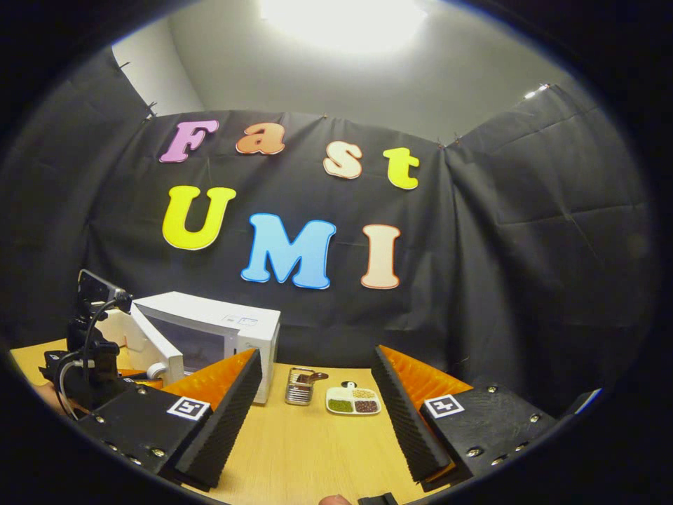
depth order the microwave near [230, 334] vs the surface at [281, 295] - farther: The surface at [281, 295].
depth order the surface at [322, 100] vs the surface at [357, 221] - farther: The surface at [322, 100].
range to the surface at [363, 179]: 39 inches.
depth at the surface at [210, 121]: 34 inches.
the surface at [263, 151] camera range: 35 inches.
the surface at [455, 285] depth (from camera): 37 inches.
